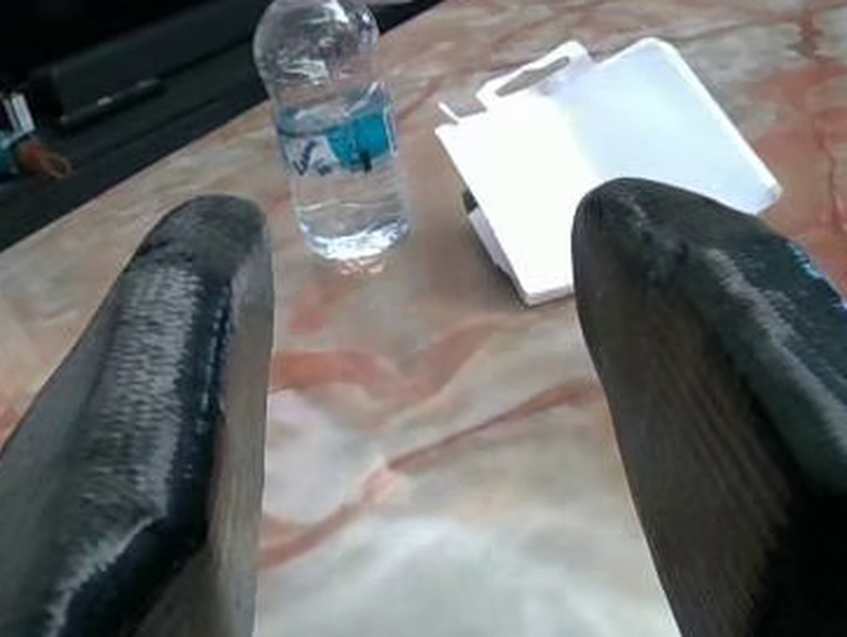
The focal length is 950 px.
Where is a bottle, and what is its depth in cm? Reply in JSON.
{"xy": [319, 33], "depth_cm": 37.9}
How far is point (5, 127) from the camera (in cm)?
144.8
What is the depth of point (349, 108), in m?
0.387
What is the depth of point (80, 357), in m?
0.067
